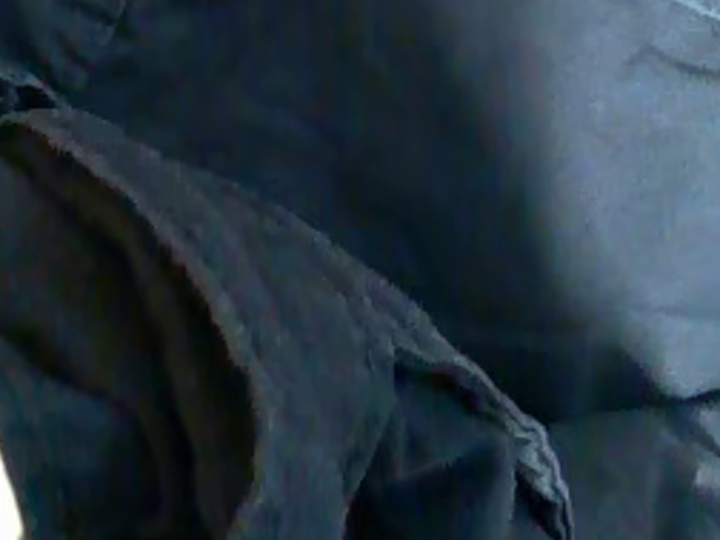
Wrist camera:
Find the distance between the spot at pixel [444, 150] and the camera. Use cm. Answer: about 20 cm
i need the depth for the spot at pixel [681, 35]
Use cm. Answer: about 21 cm
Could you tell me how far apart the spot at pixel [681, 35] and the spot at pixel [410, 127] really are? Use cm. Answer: about 7 cm
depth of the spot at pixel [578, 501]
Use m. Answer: about 0.23 m
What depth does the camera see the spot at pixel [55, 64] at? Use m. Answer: about 0.16 m
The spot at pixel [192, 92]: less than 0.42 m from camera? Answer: yep
